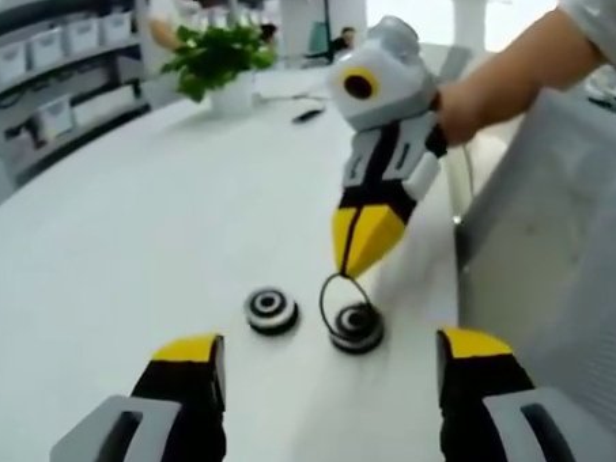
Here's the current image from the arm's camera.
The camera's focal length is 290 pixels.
[request] Of the spot at pixel (472, 26) and the spot at pixel (359, 265), which sits deeper in the scene? Reply in plain English.
[reply] Of the spot at pixel (472, 26) and the spot at pixel (359, 265), the more distant from the viewpoint is the spot at pixel (472, 26).
[request] Of the spot at pixel (408, 247) and the spot at pixel (248, 105), which sits deeper in the scene? Reply in plain English.
[reply] Of the spot at pixel (408, 247) and the spot at pixel (248, 105), the more distant from the viewpoint is the spot at pixel (248, 105).
[request] Of the spot at pixel (434, 307) and the spot at pixel (479, 351), which sits deeper in the scene? Reply in plain English.
[reply] Of the spot at pixel (434, 307) and the spot at pixel (479, 351), the more distant from the viewpoint is the spot at pixel (434, 307).
[request] Distance of the spot at pixel (539, 311) from the lens in inches? No need to be exact. Reply in plain English.
[reply] The distance from the camera to the spot at pixel (539, 311) is 6 inches.
[request] What is the Euclidean distance between the spot at pixel (479, 351) and the spot at pixel (539, 311) in inches? No need to be exact. Reply in plain English.
[reply] The spot at pixel (479, 351) and the spot at pixel (539, 311) sit about 6 inches from each other.
[request] Please compute the straight-line distance between the spot at pixel (359, 265) and the spot at pixel (434, 307). In inches, please. No need to be exact. Reply in plain English.
[reply] From the spot at pixel (359, 265) to the spot at pixel (434, 307) it is 4 inches.
